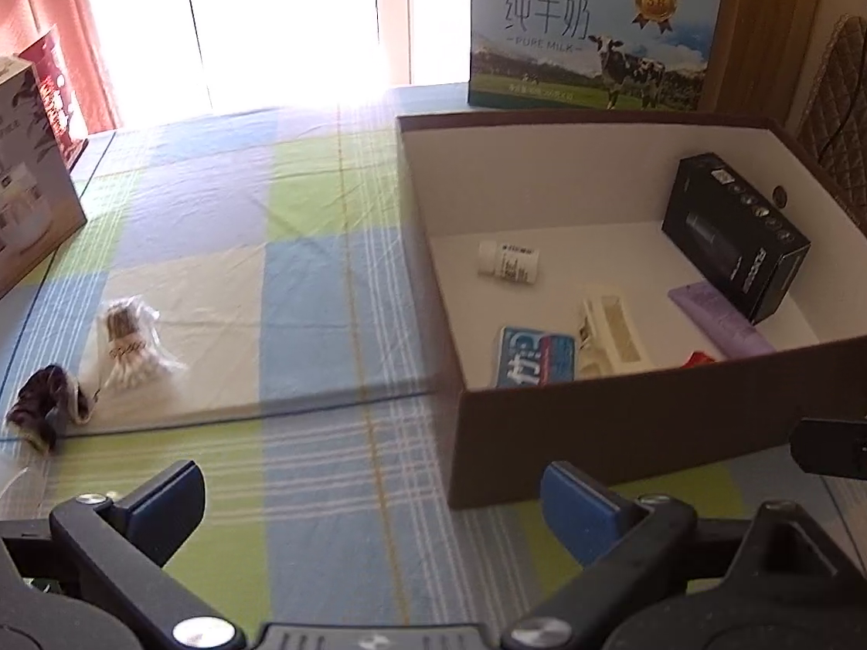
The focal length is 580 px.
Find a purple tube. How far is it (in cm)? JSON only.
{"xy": [722, 320], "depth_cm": 37.4}
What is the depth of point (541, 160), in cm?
42.0
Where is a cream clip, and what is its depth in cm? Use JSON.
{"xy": [610, 332], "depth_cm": 36.3}
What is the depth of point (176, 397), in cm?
37.9
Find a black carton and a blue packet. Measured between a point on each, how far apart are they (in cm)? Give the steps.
Black carton: pixel (732, 231), depth ~ 37.9 cm
Blue packet: pixel (535, 357), depth ~ 34.8 cm
Difference across the image ~ 19.9 cm
Depth difference = 37.9 - 34.8 = 3.1 cm
Distance = sqrt(difference across the image**2 + depth difference**2) = sqrt(19.9**2 + 3.1**2) = 20.1 cm
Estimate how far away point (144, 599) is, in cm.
6.6
